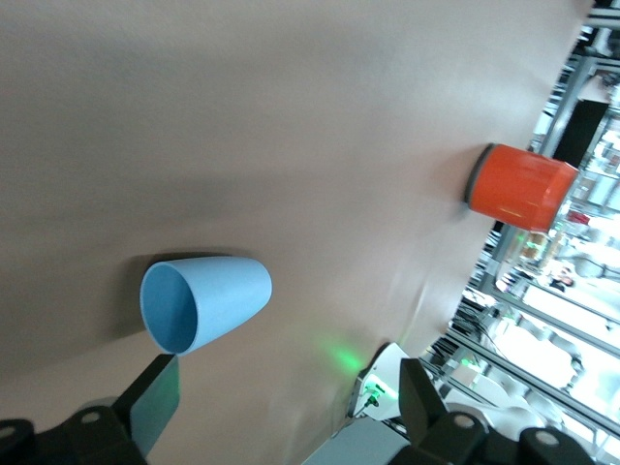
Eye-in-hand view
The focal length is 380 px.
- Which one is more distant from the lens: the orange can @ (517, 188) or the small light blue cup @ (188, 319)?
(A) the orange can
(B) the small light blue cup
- A
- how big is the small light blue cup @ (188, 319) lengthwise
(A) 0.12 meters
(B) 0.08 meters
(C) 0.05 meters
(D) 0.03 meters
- A
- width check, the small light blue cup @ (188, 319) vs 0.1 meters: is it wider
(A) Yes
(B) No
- B
